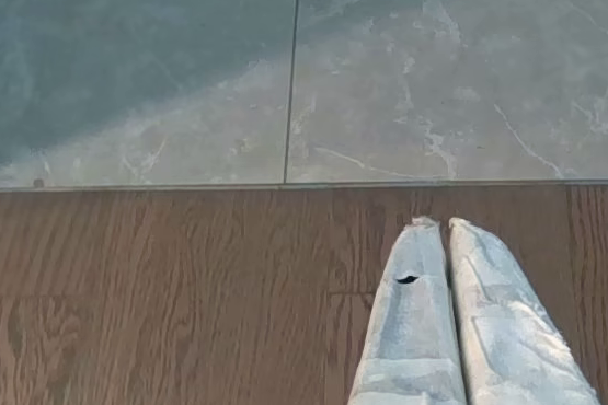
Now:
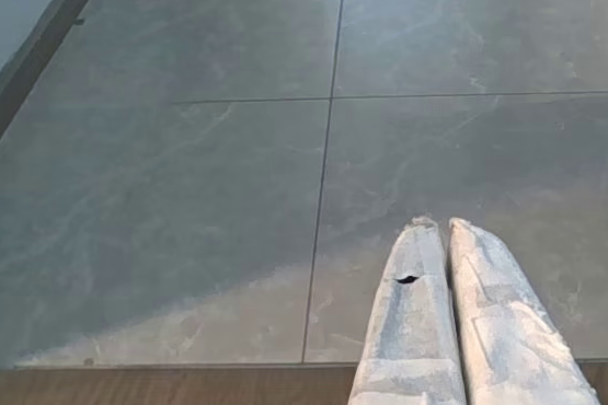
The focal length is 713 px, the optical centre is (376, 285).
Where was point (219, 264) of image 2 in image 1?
[181, 58]
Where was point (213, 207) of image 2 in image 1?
out of view
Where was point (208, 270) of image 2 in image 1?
[169, 67]
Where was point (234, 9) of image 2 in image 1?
out of view
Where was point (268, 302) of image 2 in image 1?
[242, 108]
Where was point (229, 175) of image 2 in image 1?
out of view
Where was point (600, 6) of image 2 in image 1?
out of view
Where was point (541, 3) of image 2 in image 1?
out of view
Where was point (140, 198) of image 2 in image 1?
out of view
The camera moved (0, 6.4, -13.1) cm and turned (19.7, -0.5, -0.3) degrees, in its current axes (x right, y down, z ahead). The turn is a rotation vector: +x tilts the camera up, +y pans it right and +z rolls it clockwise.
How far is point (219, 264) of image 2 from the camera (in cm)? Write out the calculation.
Same point in image 1: (181, 58)
Lens distortion: small
Corrected for the turn = (181, 58) rotated by (-19.7, 0.5, 0.3) degrees = (197, 310)
Shift in y = 310 − 264 = 46 px
Pixels from centre = 310 − 285 = 25 px
Depth = (focal length × move down − pixels from centre × move ahead) / shift = (713 × 6.4 − 25 × (-13.1)) / 46 = (4563.2 − (-327.5)) / 46 = 4890.7 / 46 = 106.3 cm
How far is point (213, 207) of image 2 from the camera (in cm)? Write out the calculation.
Same point in image 1: out of view, so can't triangulate
Depth by eye ≈ 117.3 cm
